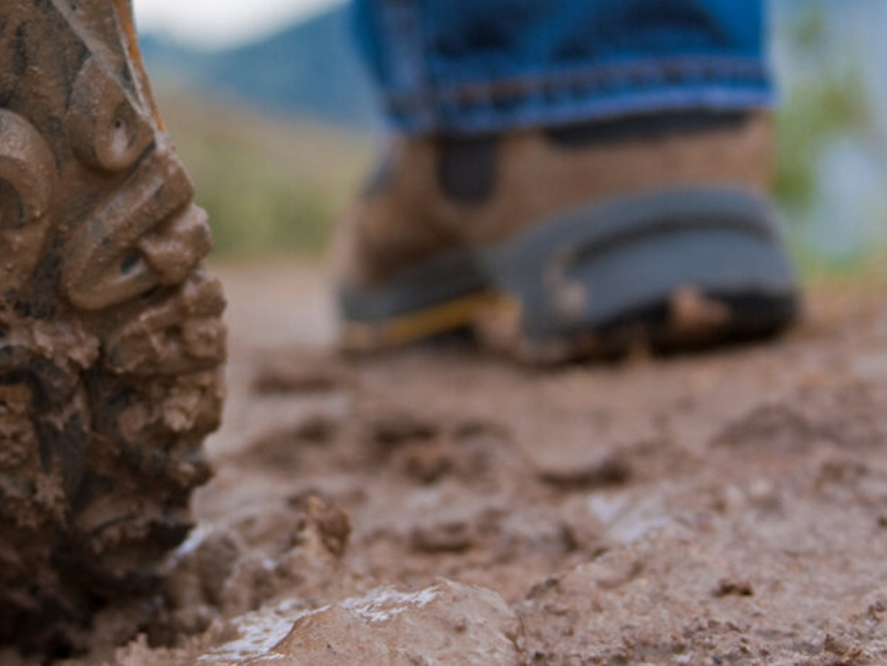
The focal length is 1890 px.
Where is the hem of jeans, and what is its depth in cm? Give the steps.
Position in the image: (570, 108)
Edge pixels: (389, 119), (774, 94)
Apparent span = √((774 − 389)² + (119 − 94)²) = 386 px
Physical span ≈ 14.3 cm
Depth = focal length × physical span / apparent span = 1890 × 14.3 / 386 = 70.0 cm
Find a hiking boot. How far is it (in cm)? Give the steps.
Position in the image: (573, 237)
Edge pixels: (336, 254), (775, 224)
Apparent span = √((775 − 336)² + (254 − 224)²) = 440 px
Physical span ≈ 16.5 cm
Depth = focal length × physical span / apparent span = 1890 × 16.5 / 440 = 70.9 cm
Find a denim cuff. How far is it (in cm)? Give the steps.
Position in the image: (586, 94)
Edge pixels: (388, 114), (767, 76)
Apparent span = √((767 − 388)² + (114 − 76)²) = 381 px
Physical span ≈ 14.1 cm
Depth = focal length × physical span / apparent span = 1890 × 14.1 / 381 = 69.9 cm
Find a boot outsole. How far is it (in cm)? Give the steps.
Position in the image: (599, 283)
Edge pixels: (345, 313), (788, 261)
Apparent span = √((788 − 345)² + (313 − 261)²) = 446 px
Physical span ≈ 16.6 cm
Depth = focal length × physical span / apparent span = 1890 × 16.6 / 446 = 70.3 cm
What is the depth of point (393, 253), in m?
0.809
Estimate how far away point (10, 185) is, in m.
0.455
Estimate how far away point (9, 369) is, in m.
0.467
